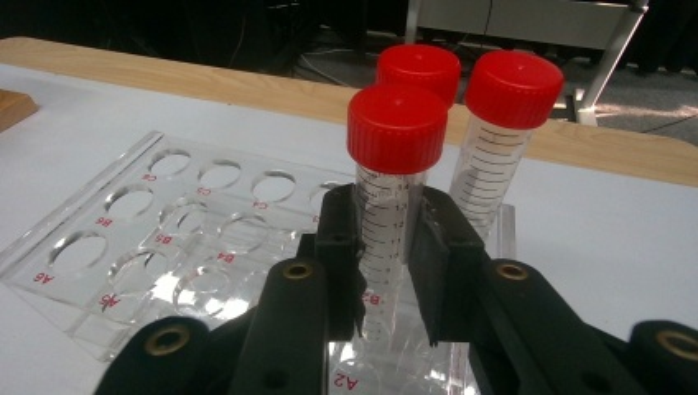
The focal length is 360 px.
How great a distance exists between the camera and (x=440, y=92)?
0.071m

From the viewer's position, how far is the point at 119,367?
5.1 cm

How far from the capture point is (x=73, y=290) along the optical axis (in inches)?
4.26

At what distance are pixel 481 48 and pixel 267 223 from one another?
1.996 m

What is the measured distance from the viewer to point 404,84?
0.215 ft

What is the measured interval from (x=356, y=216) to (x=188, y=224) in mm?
75

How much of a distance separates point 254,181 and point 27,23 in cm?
143.4

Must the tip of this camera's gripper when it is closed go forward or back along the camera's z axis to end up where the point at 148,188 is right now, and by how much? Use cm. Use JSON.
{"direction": "forward", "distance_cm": 2.6}

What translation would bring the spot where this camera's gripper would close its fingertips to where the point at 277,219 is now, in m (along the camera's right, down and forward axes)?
(-0.034, 0.002, 0.016)

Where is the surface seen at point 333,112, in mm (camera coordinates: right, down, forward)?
(-14, -81, 344)

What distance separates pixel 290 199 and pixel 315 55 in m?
1.868

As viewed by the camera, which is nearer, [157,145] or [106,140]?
[157,145]

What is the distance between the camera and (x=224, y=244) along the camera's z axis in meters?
0.121

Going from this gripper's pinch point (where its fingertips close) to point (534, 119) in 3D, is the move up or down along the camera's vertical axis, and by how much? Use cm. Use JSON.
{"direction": "up", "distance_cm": 2.5}

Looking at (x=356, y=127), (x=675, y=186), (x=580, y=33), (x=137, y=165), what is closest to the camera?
(x=356, y=127)

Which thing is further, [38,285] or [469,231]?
[38,285]

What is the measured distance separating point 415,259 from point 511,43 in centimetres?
204.1

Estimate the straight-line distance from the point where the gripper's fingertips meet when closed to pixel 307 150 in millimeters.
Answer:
166

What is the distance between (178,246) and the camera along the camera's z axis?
0.395 feet

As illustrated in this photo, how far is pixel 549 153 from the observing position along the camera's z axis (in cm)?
29.8

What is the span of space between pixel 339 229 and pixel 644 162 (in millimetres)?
325

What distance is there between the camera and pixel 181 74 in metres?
0.400

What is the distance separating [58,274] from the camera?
0.366 feet

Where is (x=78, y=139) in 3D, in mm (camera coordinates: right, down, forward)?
(-213, -45, 279)

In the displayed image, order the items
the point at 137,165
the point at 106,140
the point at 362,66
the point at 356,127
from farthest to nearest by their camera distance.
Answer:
1. the point at 362,66
2. the point at 106,140
3. the point at 137,165
4. the point at 356,127

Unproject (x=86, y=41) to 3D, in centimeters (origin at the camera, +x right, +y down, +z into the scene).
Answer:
(-92.3, -54.6, 125.1)
